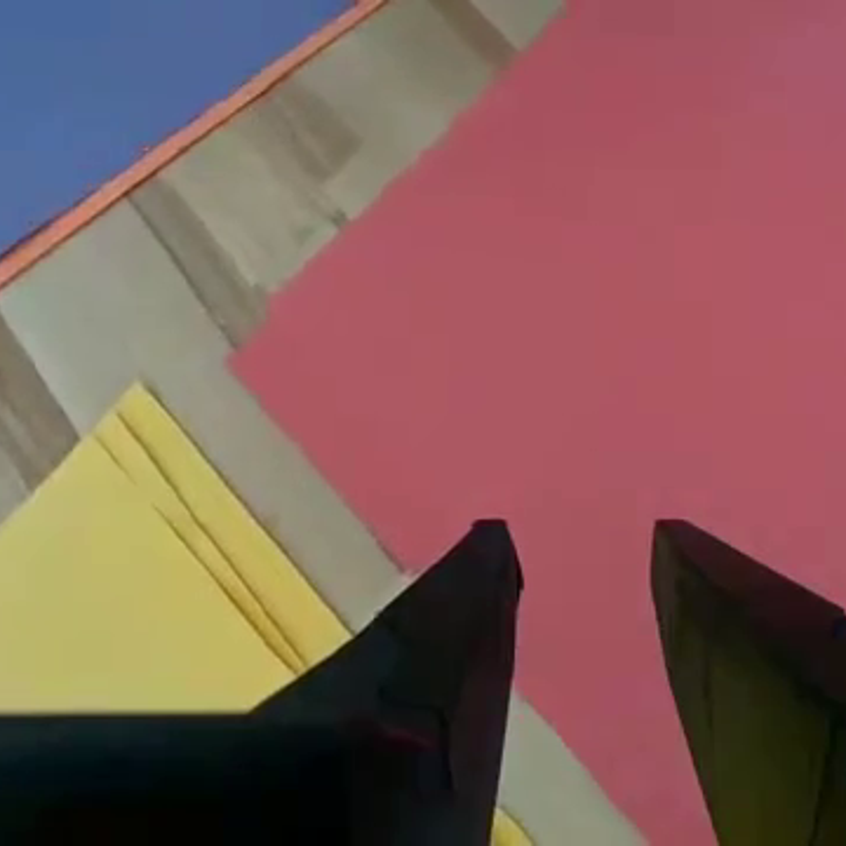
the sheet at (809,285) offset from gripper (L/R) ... 8 cm right.
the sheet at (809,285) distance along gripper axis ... 15 cm.
